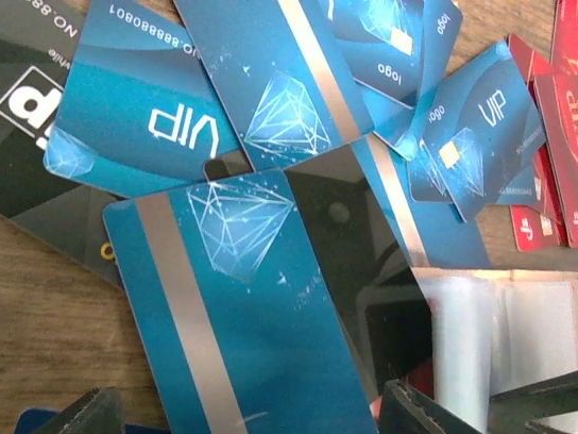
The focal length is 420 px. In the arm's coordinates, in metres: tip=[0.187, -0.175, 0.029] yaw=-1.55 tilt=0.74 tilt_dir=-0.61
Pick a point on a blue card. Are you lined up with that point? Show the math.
Blue card: at (289, 93)
Spot straight below the gripper: (231, 402)
Error right in the picture ≈ 0.024 m
Error up in the picture ≈ 0.093 m
Picture right, in the arm's axes = (cos(yaw), sin(yaw)) = (cos(-1.55), sin(-1.55)) = (0.021, -1.000)
Picture up, in the arm's axes = (-sin(yaw), cos(yaw)) = (1.000, 0.021)
Move = error right * picture right + error up * picture up = 0.024 * (0.021, -1.000) + 0.093 * (1.000, 0.021) = (0.094, -0.022) m
Target = tip + move = (0.187, -0.175) + (0.094, -0.022) = (0.281, -0.197) m
Distance to move = sqrt(0.094^2 + (-0.022)^2) = 0.097 m
Lined up (within 0.02 m)? 0.097 >= 0.02, so no
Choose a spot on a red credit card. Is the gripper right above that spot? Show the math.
Red credit card: at (560, 93)
Spot straight below the gripper: (231, 402)
Error right in the picture ≈ 0.193 m
Error up in the picture ≈ 0.136 m
Picture right, in the arm's axes = (cos(yaw), sin(yaw)) = (cos(-1.55), sin(-1.55)) = (0.021, -1.000)
Picture up, in the arm's axes = (-sin(yaw), cos(yaw)) = (1.000, 0.021)
Move = error right * picture right + error up * picture up = 0.193 * (0.021, -1.000) + 0.136 * (1.000, 0.021) = (0.140, -0.190) m
Target = tip + move = (0.187, -0.175) + (0.140, -0.190) = (0.327, -0.365) m
Distance to move = sqrt(0.140^2 + (-0.190)^2) = 0.236 m
Lined up (within 0.02 m)? 0.236 >= 0.02, so no
